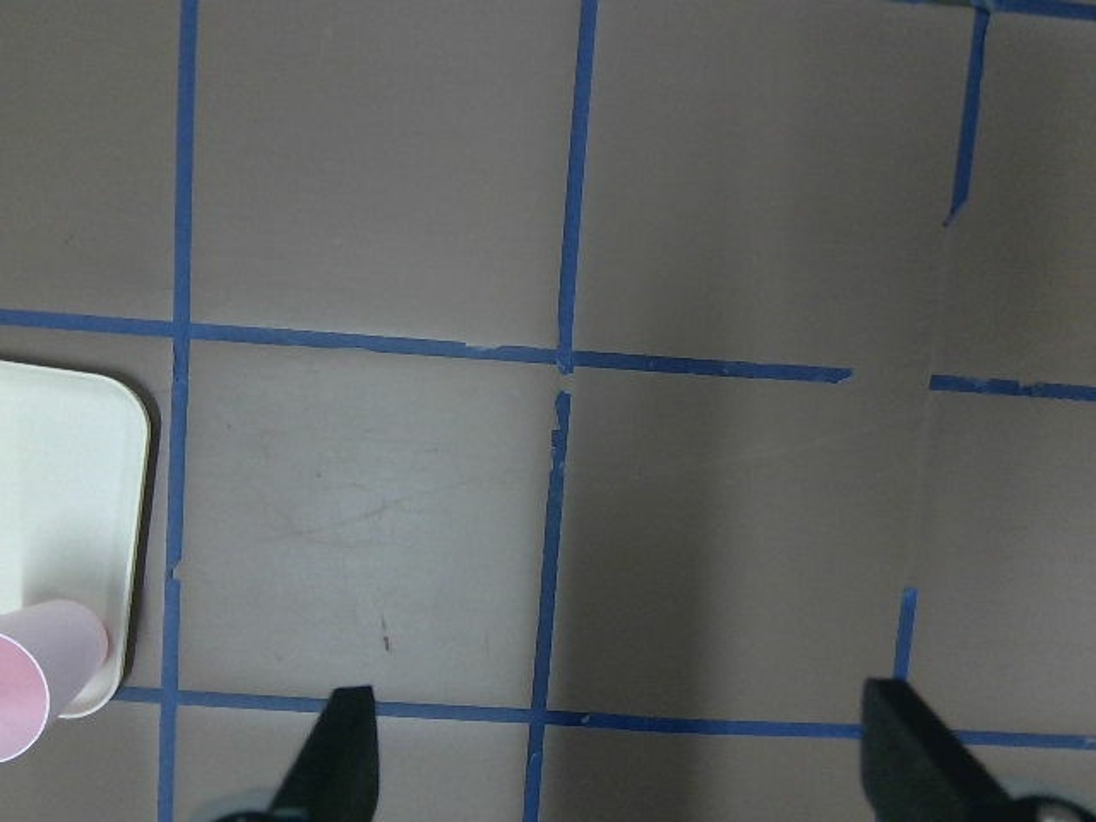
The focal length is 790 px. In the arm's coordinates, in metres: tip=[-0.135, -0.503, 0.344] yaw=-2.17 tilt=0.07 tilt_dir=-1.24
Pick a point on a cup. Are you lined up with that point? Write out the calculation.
Cup: at (55, 643)
Going straight down, the gripper lands at: (553, 472)
Gap right in the picture ≈ -0.290 m
Gap up in the picture ≈ -0.086 m
Picture right, in the arm's axes = (cos(yaw), sin(yaw)) = (cos(-2.17), sin(-2.17)) = (-0.564, -0.826)
Picture up, in the arm's axes = (-sin(yaw), cos(yaw)) = (0.826, -0.564)
Move = gap right * picture right + gap up * picture up = -0.290 * (-0.564, -0.826) + (-0.086) * (0.826, -0.564) = (0.093, 0.288) m
Target = tip + move = (-0.135, -0.503) + (0.093, 0.288) = (-0.042, -0.215) m
Distance to move = sqrt(0.093^2 + 0.288^2) = 0.303 m
Lined up (within 0.02 m)? 0.303 >= 0.02, so no
